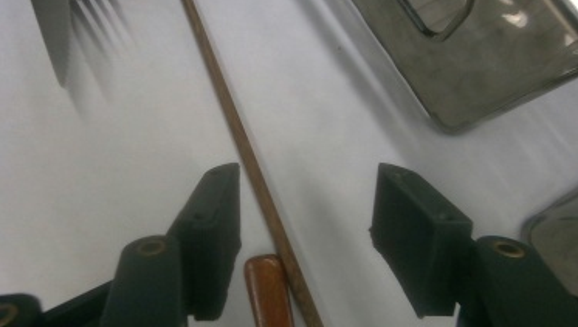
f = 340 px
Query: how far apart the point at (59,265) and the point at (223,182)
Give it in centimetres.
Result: A string stretched from the point at (59,265) to the point at (223,182) would measure 10.1 centimetres.
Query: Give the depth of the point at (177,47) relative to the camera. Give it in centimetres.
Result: In camera coordinates, the point at (177,47) has a depth of 15.6 centimetres.
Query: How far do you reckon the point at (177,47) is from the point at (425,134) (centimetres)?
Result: The actual distance between the point at (177,47) and the point at (425,134) is close to 12.1 centimetres.
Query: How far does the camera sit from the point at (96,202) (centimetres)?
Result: The depth of the point at (96,202) is 14.3 centimetres.
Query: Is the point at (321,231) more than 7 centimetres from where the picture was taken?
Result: yes
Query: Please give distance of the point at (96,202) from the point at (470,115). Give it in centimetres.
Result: A string stretched from the point at (96,202) to the point at (470,115) would measure 15.9 centimetres.
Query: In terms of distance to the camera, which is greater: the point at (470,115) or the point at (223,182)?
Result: Of the point at (470,115) and the point at (223,182), the more remote from the camera is the point at (470,115).
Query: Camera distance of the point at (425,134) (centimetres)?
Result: The point at (425,134) sits 15.3 centimetres from the camera.
